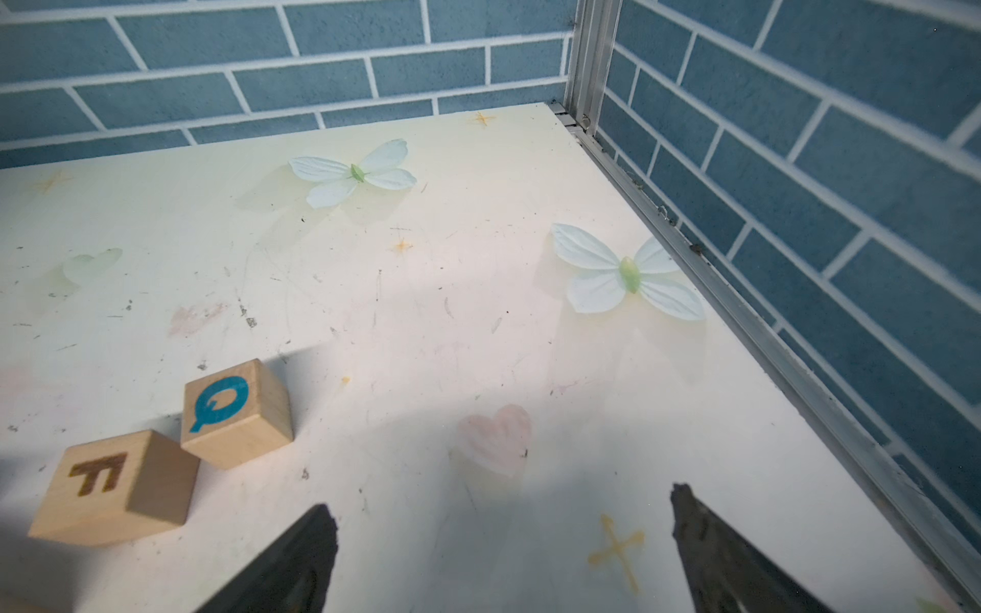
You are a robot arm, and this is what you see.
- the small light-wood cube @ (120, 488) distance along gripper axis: 0.9 inches.
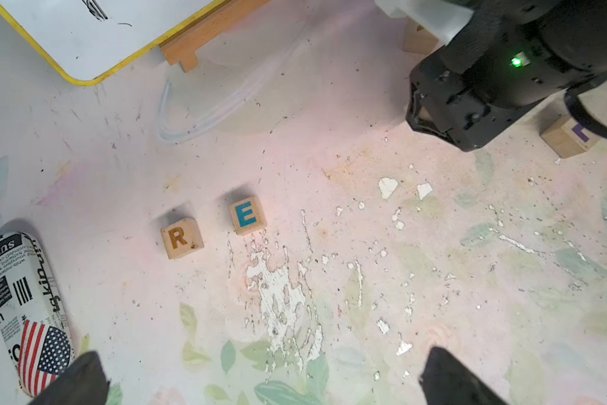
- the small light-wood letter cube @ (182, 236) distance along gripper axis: 8.3 inches.
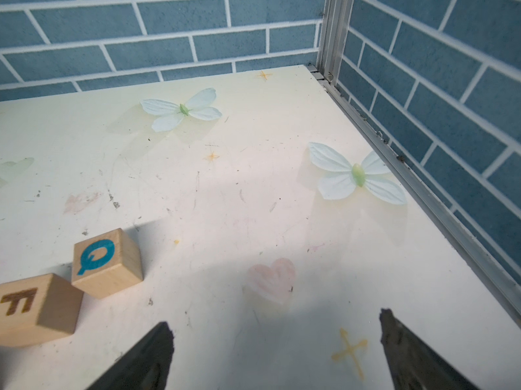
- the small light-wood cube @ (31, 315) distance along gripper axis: 0.8 inches.
